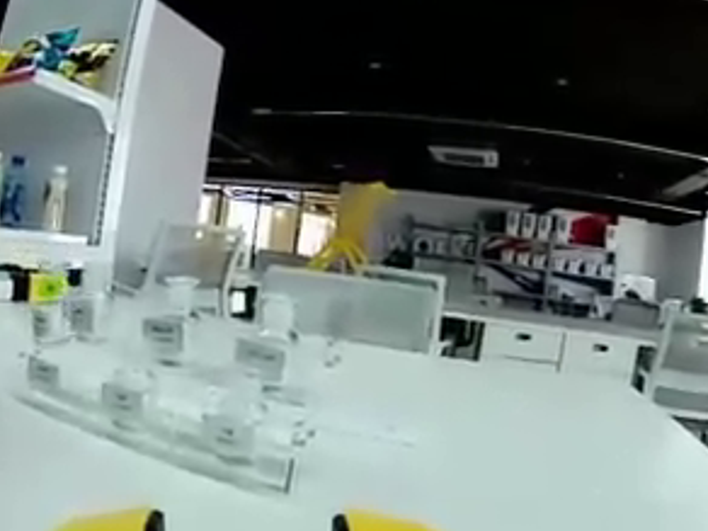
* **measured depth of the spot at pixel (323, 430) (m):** 0.56
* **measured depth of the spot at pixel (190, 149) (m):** 3.42
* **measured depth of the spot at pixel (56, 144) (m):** 1.21
